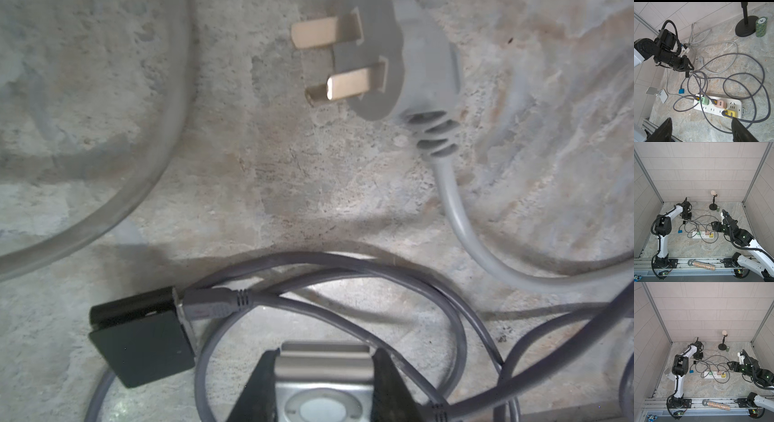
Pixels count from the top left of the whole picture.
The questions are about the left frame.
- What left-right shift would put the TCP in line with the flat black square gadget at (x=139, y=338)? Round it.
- Just about 7 centimetres left.
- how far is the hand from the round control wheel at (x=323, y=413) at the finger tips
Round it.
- Approximately 2 centimetres.
